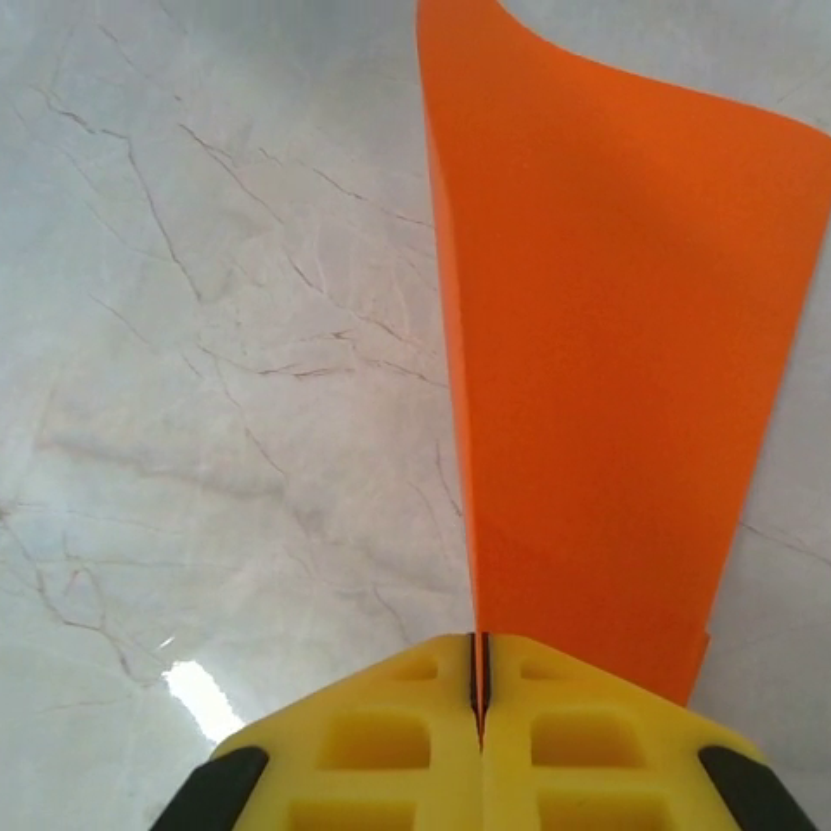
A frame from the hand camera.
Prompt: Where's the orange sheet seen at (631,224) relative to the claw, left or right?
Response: right

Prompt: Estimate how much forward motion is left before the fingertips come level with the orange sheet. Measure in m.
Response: 0.078

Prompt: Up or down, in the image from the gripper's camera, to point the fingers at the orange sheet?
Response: up

